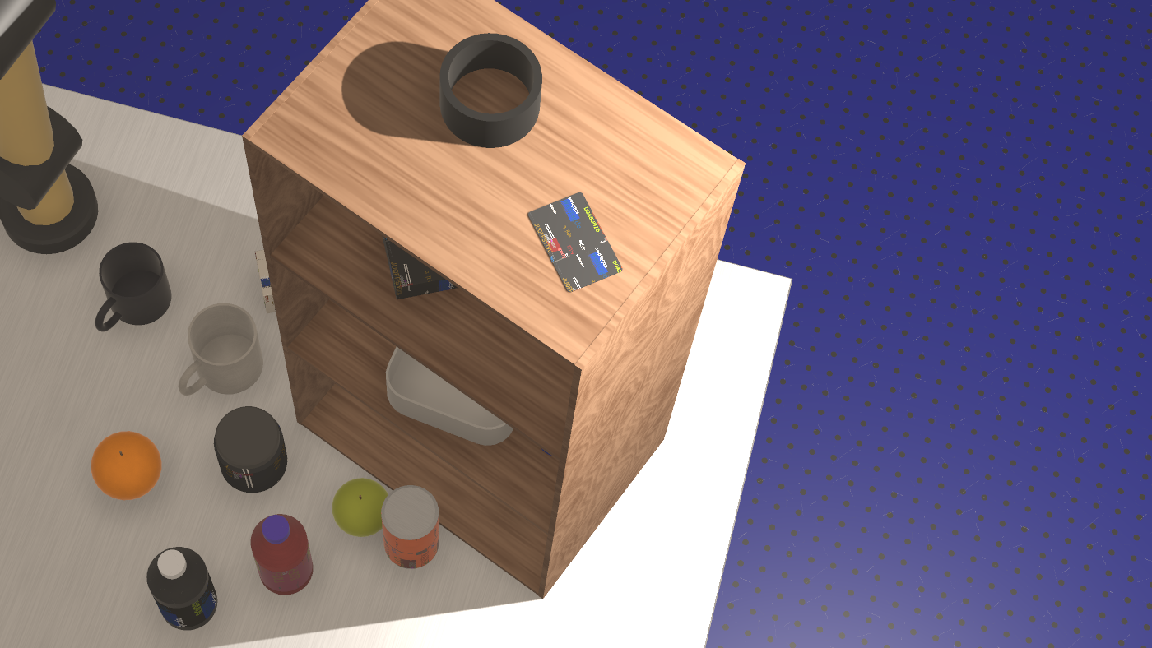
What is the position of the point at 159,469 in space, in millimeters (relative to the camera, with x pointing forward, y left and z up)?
(2304, 496, -173)

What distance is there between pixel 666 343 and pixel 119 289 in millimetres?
813

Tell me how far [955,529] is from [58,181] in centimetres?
155.1

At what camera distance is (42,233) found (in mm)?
2430

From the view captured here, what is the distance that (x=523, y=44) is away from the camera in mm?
1737

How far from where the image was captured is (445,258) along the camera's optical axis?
169.9 cm

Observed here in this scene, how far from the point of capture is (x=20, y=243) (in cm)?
244.0

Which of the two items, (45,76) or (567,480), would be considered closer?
(567,480)

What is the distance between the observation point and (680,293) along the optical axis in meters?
1.87

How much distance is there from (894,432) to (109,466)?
1.42m

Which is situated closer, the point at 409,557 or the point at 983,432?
the point at 409,557

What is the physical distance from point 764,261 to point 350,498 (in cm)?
122.7

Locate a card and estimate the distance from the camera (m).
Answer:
(575,242), 1.713 m

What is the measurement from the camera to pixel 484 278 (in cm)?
169.4

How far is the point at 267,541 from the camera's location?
7.140ft

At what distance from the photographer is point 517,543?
7.654ft

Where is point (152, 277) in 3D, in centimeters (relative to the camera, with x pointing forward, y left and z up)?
(244.9, 53.5, 5.9)

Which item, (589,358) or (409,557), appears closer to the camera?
(589,358)
